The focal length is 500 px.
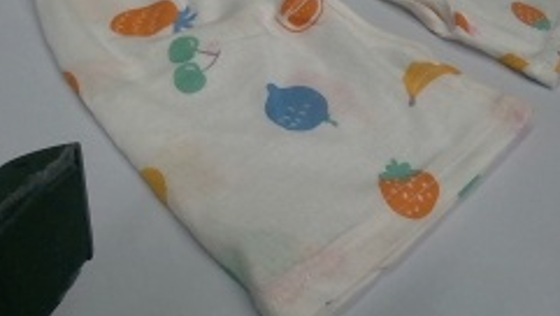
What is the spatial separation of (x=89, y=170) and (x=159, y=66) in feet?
0.205

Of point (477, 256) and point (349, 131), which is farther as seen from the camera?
point (349, 131)

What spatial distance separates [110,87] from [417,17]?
6.79 inches

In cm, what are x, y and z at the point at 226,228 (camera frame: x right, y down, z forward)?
(-1.8, 2.3, 17.1)

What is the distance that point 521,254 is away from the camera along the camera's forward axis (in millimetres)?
182

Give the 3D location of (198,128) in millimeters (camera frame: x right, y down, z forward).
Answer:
(-32, -12, 201)

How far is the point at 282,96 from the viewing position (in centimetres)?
21.9

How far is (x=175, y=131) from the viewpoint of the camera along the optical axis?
0.651 ft

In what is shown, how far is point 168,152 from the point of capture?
7.51 inches

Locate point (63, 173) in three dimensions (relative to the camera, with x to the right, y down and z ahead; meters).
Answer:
(-0.032, 0.002, 0.076)

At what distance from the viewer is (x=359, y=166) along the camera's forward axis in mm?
198

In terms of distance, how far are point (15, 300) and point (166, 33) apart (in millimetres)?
190

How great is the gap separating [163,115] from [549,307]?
15.7 centimetres

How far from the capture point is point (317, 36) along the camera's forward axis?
0.248 meters

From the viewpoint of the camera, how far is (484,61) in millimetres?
260

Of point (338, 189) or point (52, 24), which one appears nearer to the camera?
point (338, 189)

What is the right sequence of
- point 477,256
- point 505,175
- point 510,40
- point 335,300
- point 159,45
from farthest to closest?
point 510,40, point 159,45, point 505,175, point 477,256, point 335,300

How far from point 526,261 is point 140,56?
17.8 centimetres

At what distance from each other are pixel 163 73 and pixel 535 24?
0.219 m

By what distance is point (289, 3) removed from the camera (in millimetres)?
258

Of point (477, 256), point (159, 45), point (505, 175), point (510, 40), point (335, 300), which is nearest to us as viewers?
point (335, 300)

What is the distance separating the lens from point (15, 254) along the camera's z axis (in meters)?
0.066
